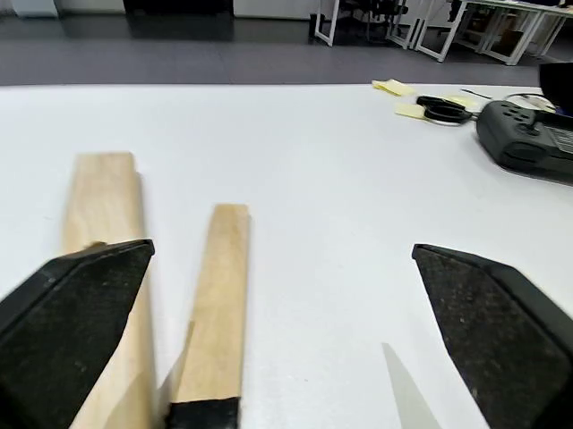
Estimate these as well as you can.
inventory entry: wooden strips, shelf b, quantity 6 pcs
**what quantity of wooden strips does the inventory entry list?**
6 pcs

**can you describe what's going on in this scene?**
a gripper's two dark fingers are over a white table, with pieces of light wood lying on the left side. at the upper right there's a dark device with buttons, a black object next to it and some yellow paper notes. behind the table is a grey floor with white-legged desks further back.

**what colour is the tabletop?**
white

**How far off is the black controller at (528, 133) from point (348, 248), in m? Number only.**
0.248

**Checking: how far is the black controller at (528, 133) from my camera right now, in m? Number only.**
0.272

**Could you work out the distance between point (508, 333) and point (536, 189), in m? Number only.**
0.287

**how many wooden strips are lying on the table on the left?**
there are two wooden strips.

**Estimate the distance from the camera to point (51, 274). Measure in m. Number only.**
0.061

